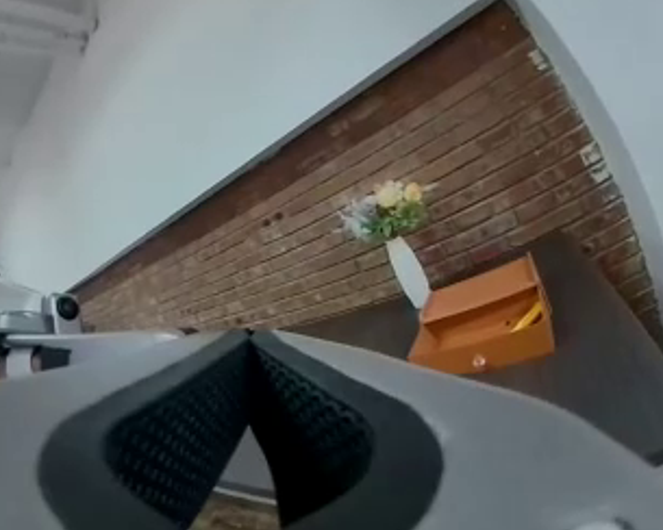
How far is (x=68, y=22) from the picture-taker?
114.9 cm

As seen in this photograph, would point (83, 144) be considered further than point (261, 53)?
Yes

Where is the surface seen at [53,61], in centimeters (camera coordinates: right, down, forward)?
(-198.0, -138.9, 151.2)

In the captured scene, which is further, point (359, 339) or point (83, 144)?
point (83, 144)

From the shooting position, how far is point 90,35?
1.288m

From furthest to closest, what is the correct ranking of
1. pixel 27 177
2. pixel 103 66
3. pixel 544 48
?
pixel 27 177 → pixel 103 66 → pixel 544 48

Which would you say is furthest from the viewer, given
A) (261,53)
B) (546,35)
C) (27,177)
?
(27,177)

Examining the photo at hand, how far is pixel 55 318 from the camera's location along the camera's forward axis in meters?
0.172

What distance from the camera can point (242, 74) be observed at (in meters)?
1.009

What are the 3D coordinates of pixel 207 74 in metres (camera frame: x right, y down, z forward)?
(-0.462, -0.727, 1.061)

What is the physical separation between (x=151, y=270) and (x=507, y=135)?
1791mm

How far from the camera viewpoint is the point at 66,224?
1844 mm

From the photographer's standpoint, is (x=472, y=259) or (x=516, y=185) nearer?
(x=516, y=185)

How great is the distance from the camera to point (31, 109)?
1.810 metres

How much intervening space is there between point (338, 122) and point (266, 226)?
506mm

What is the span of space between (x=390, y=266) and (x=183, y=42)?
3.992 ft

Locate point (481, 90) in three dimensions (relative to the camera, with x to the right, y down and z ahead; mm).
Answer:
(465, -482, 871)

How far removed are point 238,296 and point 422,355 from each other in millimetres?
1049

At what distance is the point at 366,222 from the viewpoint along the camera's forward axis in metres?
0.919

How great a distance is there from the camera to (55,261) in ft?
6.757

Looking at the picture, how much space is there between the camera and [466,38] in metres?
0.832

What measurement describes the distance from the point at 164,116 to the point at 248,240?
2.217 feet

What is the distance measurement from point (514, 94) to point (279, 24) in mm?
775
